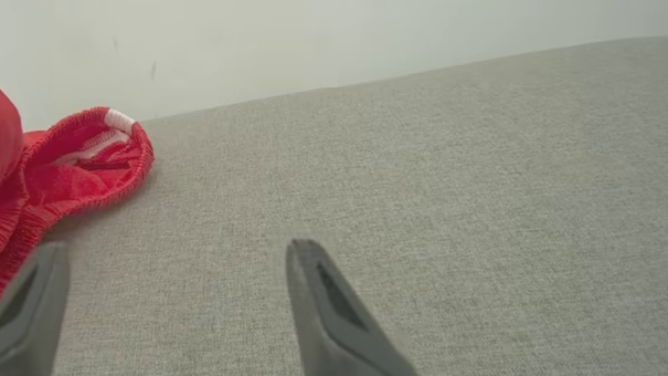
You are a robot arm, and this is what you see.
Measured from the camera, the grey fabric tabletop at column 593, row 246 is 25 centimetres away.
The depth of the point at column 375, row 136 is 35 centimetres.
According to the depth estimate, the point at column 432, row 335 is 21 centimetres from the camera.
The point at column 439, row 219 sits 27 centimetres from the camera.
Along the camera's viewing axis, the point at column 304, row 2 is 58 centimetres out.
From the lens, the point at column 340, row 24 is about 60 centimetres away.
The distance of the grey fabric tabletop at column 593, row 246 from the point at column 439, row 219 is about 6 centimetres.
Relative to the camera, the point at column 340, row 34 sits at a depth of 60 centimetres.
